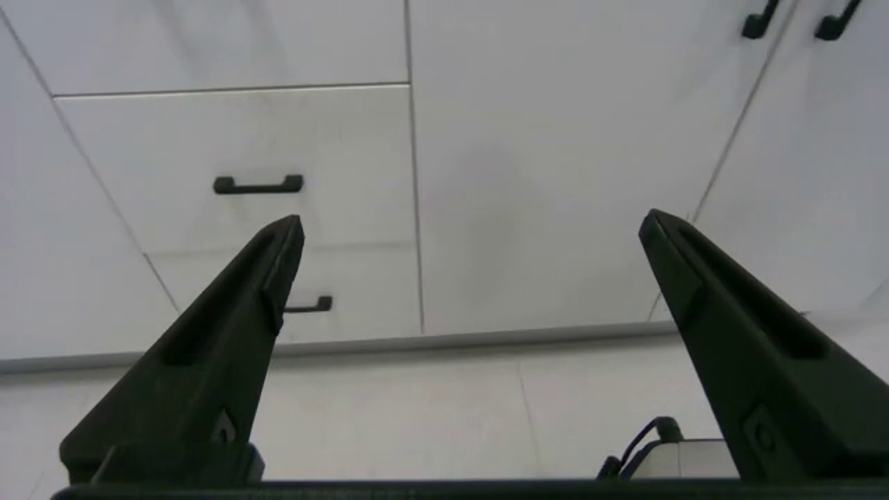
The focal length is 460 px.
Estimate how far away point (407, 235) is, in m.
0.630
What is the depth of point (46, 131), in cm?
51.1
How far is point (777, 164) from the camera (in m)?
0.586
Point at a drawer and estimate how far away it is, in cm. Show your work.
Pixel: (168, 140)
Opposite edges: (99, 176), (410, 163)
Size in the image = sqrt((410 - 99)**2 + (176 - 163)**2) = 311 px
Real size ~ 37.6 cm
Distance = focal length * real size / size in the image = 460 * 37.6 / 311 = 55.6 cm
